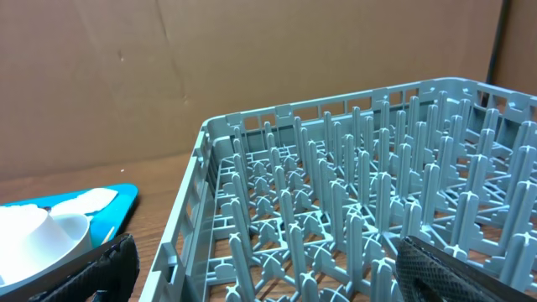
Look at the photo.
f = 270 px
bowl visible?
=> yes
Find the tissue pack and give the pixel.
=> There isn't a tissue pack in this view.
